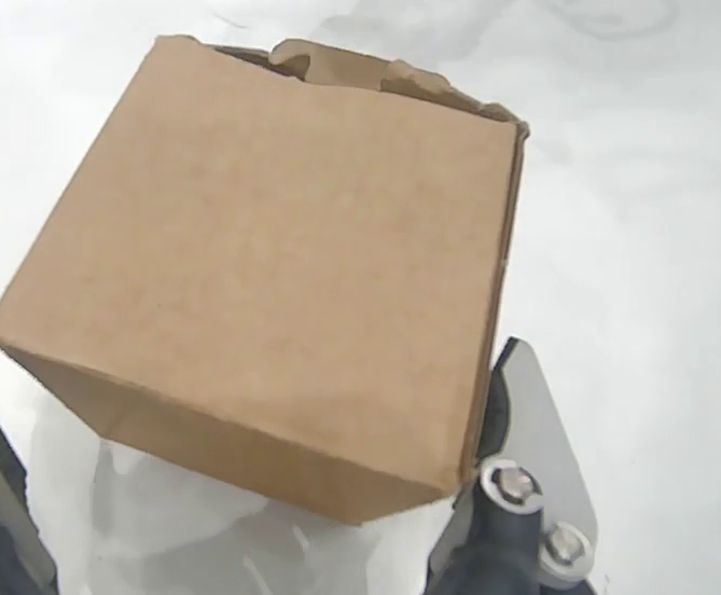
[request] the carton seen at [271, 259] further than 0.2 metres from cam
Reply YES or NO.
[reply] NO
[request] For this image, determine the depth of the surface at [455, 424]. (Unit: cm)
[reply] Somewhere near 9.2 centimetres.
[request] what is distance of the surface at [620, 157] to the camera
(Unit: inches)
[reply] Somewhere near 9.6 inches.
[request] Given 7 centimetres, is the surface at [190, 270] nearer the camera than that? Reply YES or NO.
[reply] NO
